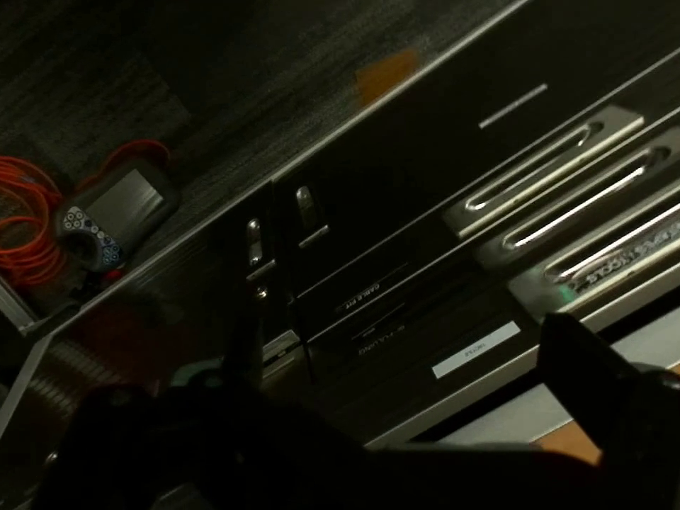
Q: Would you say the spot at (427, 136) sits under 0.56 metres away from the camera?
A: No.
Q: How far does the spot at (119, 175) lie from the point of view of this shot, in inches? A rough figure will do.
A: 43 inches.
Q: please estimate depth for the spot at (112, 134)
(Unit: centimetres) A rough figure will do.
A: 109 centimetres.
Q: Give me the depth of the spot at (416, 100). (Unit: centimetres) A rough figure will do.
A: 90 centimetres.
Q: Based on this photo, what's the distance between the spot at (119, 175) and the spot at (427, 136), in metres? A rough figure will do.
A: 0.68 metres.
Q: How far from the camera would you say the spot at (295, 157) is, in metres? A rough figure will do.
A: 1.03 metres.
